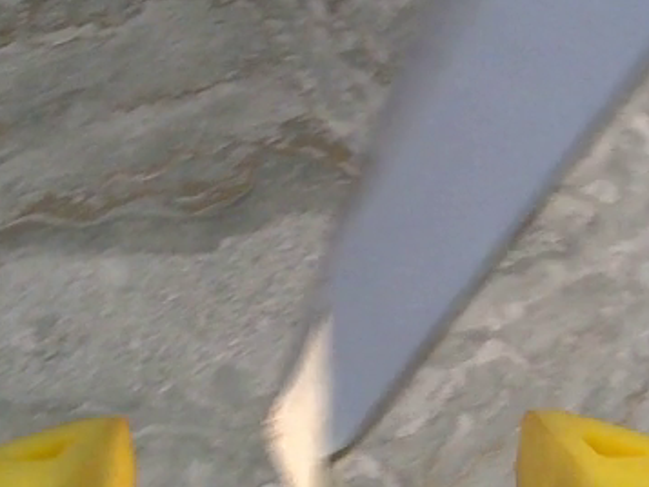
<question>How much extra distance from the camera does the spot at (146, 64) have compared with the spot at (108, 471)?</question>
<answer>The depth gap between the spot at (108, 471) and the farther spot at (146, 64) is 20.3 cm.</answer>
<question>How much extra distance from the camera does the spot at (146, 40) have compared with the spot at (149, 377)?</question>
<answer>The depth gap between the spot at (149, 377) and the farther spot at (146, 40) is 6.3 cm.</answer>
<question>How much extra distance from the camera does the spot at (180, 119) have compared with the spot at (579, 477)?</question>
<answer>The depth gap between the spot at (579, 477) and the farther spot at (180, 119) is 20.3 cm.</answer>
